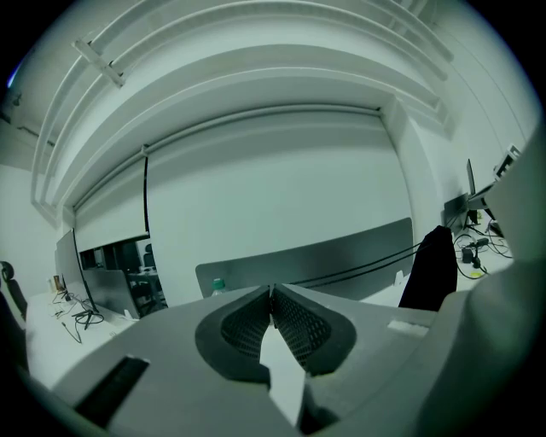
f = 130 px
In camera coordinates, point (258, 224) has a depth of 24.6 in.
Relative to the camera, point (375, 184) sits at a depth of 25.1 in.
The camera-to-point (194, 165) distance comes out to 24.9 in.
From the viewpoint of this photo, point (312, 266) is 13.9 in away.
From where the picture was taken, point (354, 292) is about 14.0 in away.
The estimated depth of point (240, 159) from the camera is 25.0 in.
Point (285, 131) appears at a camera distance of 25.3 in.
